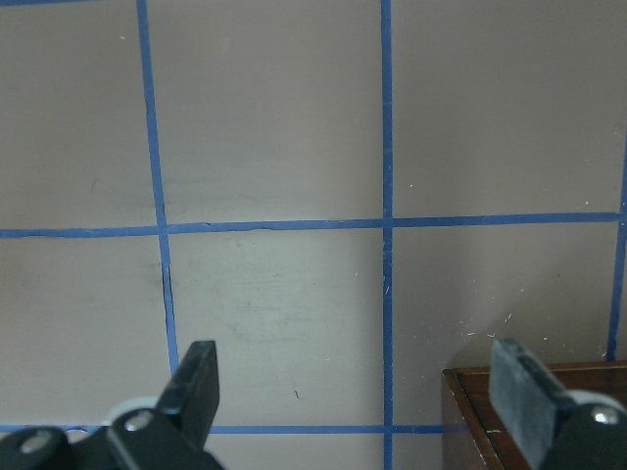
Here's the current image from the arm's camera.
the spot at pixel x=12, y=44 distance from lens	46.3 cm
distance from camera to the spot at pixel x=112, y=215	48.9 cm
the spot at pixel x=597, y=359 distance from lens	49.1 cm
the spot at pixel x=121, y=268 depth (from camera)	49.9 cm
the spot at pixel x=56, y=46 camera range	46.1 cm
